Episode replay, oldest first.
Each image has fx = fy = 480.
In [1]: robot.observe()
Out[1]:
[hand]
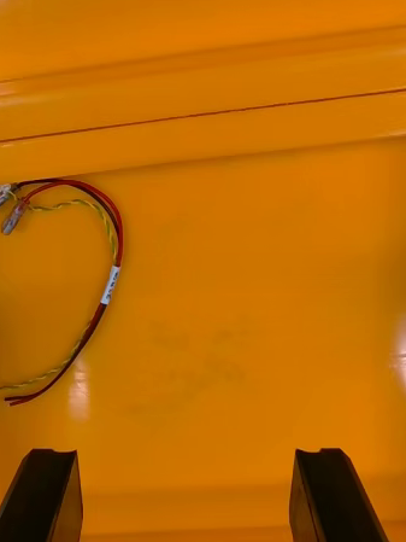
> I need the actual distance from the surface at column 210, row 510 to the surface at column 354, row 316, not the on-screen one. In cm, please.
Roughly 17 centimetres
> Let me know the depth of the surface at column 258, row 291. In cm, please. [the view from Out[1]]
Roughly 26 centimetres
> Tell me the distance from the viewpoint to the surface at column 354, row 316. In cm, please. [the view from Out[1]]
Roughly 27 centimetres
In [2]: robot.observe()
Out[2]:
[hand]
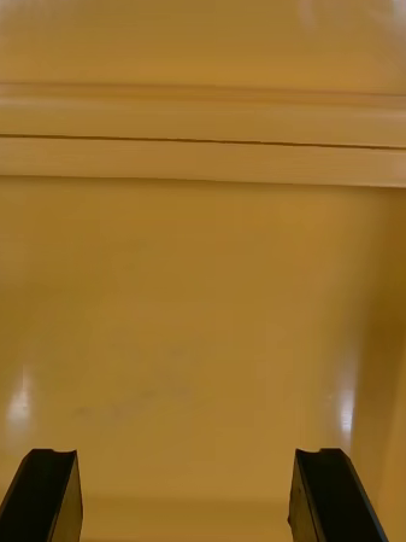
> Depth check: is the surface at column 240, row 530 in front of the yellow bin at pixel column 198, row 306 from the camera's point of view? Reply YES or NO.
NO
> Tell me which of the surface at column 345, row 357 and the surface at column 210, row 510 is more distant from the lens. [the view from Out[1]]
The surface at column 210, row 510
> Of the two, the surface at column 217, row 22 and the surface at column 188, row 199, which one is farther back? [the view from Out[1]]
The surface at column 188, row 199
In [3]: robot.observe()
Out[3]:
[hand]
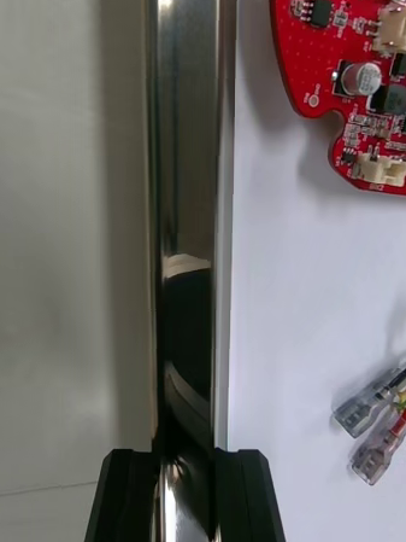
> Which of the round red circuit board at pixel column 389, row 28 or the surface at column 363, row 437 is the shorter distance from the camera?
The round red circuit board at pixel column 389, row 28
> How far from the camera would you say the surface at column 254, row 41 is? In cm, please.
Roughly 10 centimetres
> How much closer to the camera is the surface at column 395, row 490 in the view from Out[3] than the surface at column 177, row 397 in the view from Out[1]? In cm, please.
13 centimetres
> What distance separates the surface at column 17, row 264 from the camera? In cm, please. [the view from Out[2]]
Roughly 27 centimetres
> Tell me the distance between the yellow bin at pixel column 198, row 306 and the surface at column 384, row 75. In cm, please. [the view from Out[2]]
Roughly 16 centimetres
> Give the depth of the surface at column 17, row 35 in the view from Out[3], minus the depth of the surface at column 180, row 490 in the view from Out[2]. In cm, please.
-24 centimetres
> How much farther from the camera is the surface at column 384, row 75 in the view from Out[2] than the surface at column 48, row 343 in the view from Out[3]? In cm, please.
12 centimetres
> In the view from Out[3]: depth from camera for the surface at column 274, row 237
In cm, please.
Roughly 12 centimetres
